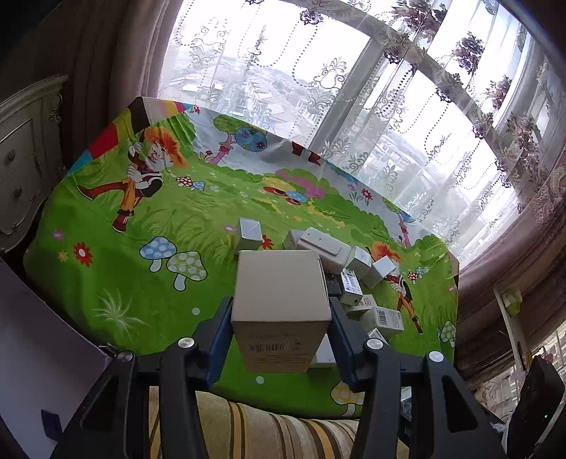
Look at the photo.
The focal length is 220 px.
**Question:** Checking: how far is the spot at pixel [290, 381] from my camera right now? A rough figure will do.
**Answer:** about 23 cm

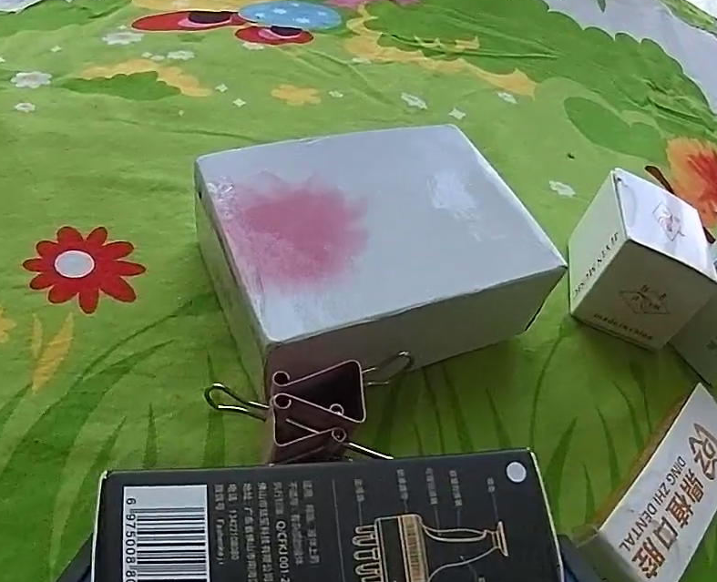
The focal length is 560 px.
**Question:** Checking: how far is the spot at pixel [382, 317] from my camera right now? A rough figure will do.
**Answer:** about 13 cm

